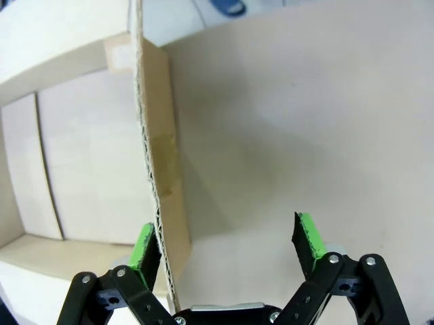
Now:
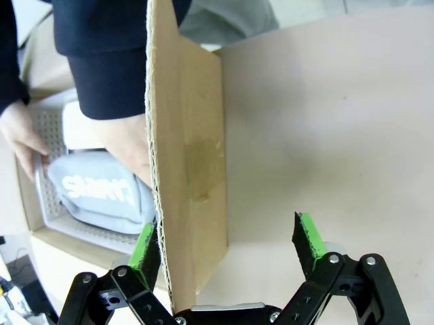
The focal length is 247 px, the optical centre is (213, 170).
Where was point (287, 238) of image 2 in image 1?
[248, 228]
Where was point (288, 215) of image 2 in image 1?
[247, 205]
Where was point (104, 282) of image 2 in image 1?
on the gripper
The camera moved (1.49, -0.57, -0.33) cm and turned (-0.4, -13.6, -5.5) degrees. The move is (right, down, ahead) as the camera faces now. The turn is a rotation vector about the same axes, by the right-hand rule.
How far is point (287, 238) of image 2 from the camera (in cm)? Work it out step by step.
Same point in image 1: (248, 228)
Lens distortion: too large to triangulate
Depth by eye ≈ 26.2 cm
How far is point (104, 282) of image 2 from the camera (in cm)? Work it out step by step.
Same point in image 1: it moves with the camera, so can't triangulate
Depth by eye ≈ 9.5 cm
